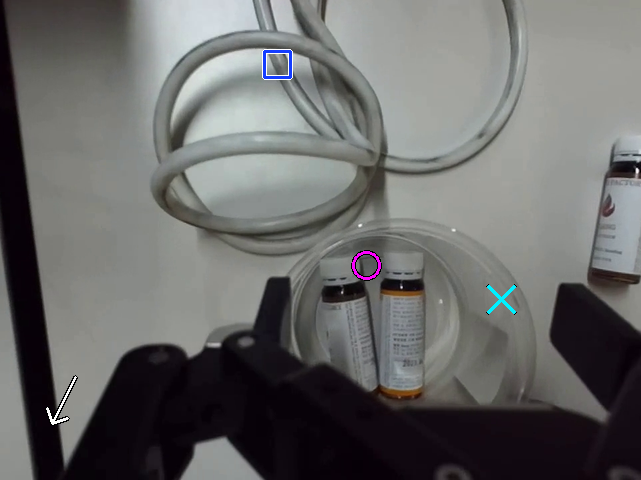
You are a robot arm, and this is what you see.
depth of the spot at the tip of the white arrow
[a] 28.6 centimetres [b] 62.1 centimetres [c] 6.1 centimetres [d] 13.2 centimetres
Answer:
[a]
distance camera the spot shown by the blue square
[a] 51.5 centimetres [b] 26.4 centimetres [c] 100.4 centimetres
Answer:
[b]
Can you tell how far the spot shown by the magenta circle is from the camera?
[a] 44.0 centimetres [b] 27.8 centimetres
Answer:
[b]
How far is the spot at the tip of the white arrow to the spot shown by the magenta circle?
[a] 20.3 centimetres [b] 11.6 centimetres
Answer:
[a]
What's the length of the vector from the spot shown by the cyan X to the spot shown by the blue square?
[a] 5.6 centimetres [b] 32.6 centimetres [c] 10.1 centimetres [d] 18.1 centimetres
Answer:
[d]
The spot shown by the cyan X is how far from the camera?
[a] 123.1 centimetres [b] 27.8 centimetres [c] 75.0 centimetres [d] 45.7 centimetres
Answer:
[b]
